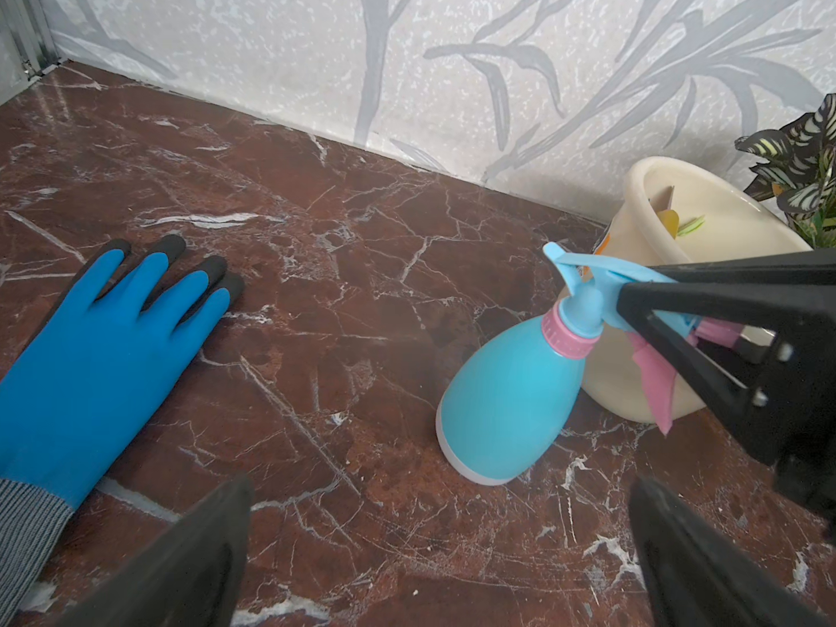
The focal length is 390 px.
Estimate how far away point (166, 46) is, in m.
0.476
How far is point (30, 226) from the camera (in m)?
0.315
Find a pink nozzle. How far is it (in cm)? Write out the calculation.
Location: (574, 346)
Endpoints: (544, 314), (588, 353)
Apparent span = sqrt((588 - 544)^2 + (353 - 314)^2) = 59 px
Actual span ≈ 3.1 cm
Depth = focal length * actual span / apparent span = 390 * 3.1 / 59 = 20.5 cm
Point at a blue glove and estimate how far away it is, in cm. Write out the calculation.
Location: (94, 375)
Endpoints: (33, 339), (142, 425)
Apparent span = sqrt((142 - 33)^2 + (425 - 339)^2) = 139 px
Actual span ≈ 8.9 cm
Depth = focal length * actual span / apparent span = 390 * 8.9 / 139 = 25.0 cm
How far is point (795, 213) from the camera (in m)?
0.346
